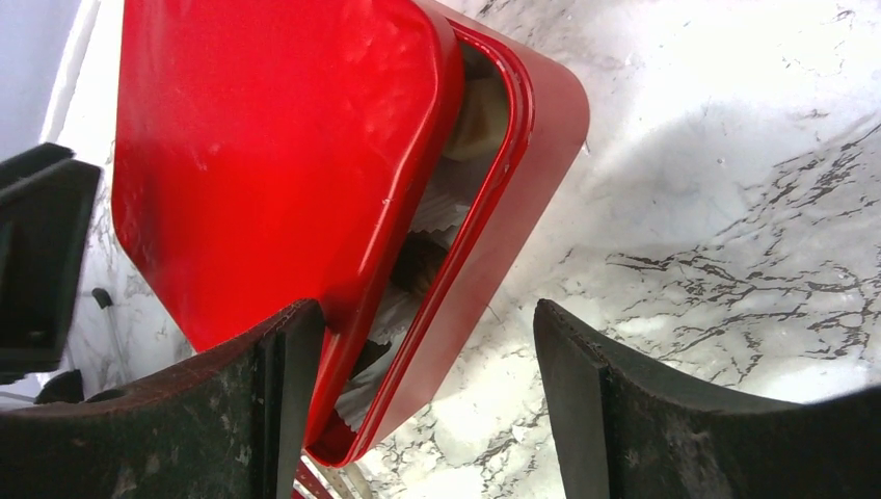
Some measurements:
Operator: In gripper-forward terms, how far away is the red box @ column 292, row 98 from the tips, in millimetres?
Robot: The fingertips would come level with the red box @ column 292, row 98 after a forward move of 49 mm.
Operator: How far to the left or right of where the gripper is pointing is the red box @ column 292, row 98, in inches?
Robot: Measured left/right from the fingertips, the red box @ column 292, row 98 sits 1.7 in left.
